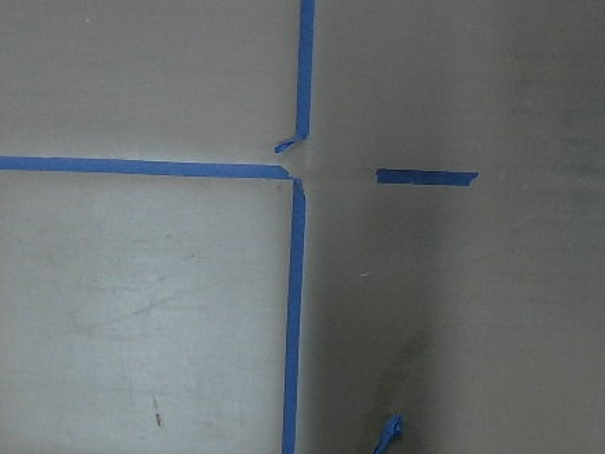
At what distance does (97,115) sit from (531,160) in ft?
1.055

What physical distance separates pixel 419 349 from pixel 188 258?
0.622 ft

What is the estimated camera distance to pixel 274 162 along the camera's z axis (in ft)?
1.556

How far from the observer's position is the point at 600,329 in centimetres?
49.1

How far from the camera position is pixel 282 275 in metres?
0.483

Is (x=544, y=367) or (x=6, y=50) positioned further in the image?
(x=544, y=367)

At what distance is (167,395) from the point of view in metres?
0.491

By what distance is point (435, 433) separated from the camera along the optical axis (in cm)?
49.8

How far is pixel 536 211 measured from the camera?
481 millimetres

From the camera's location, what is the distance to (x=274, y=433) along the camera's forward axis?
1.627ft

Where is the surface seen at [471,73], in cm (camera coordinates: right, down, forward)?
(12.3, -11.1, 47.0)

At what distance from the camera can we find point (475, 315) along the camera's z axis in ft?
1.603

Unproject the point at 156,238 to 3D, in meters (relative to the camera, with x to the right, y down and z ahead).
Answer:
(-0.110, 0.008, 0.479)

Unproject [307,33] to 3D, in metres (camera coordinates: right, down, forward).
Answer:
(0.003, -0.140, 0.465)

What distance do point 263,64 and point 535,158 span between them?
0.212 metres

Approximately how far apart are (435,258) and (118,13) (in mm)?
295

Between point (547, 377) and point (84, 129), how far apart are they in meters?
0.398

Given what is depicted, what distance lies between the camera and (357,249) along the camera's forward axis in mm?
482

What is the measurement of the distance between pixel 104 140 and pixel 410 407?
0.310 m
